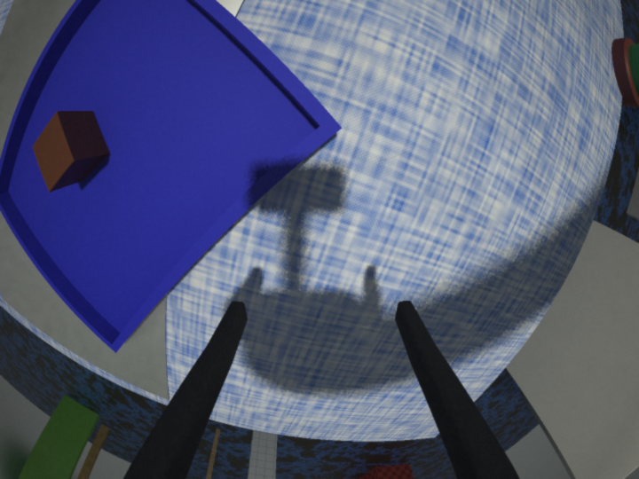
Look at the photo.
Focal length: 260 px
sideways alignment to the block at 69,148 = Left: 6 inches
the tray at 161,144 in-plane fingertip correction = Left: 4 inches / up: 3 inches
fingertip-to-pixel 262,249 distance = 3 inches
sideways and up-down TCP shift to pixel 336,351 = Right: 1 inch / down: 4 inches
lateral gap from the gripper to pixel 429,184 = Right: 3 inches
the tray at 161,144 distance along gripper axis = 2 inches
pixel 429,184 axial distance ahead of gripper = 3 inches
